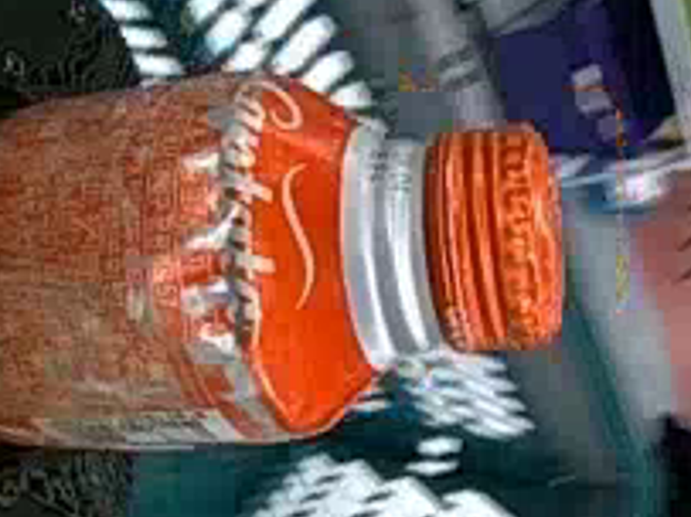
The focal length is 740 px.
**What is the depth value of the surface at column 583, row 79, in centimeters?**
159.0

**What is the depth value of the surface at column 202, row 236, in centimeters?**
11.4

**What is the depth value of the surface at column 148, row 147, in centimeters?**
12.5

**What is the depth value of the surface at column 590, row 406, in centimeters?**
30.0

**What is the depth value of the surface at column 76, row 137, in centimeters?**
13.4

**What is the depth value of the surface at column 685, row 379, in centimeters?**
293.2

